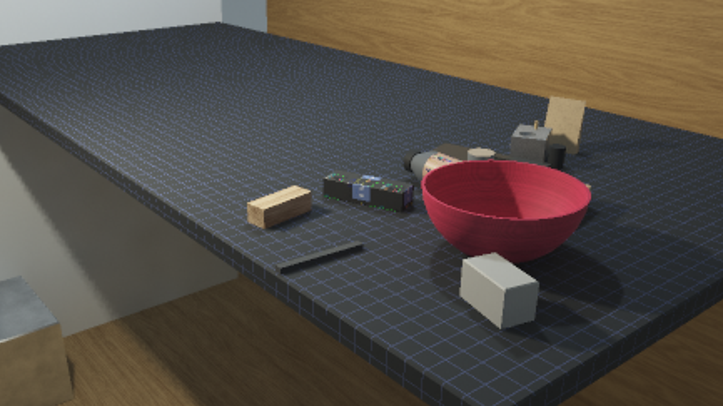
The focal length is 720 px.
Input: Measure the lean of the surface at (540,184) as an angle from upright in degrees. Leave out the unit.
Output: 17
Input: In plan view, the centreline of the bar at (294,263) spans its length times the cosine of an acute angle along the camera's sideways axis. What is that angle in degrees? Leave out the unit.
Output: 36
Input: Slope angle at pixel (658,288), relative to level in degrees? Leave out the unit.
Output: 0
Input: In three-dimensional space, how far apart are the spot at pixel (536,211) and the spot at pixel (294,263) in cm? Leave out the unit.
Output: 28.8
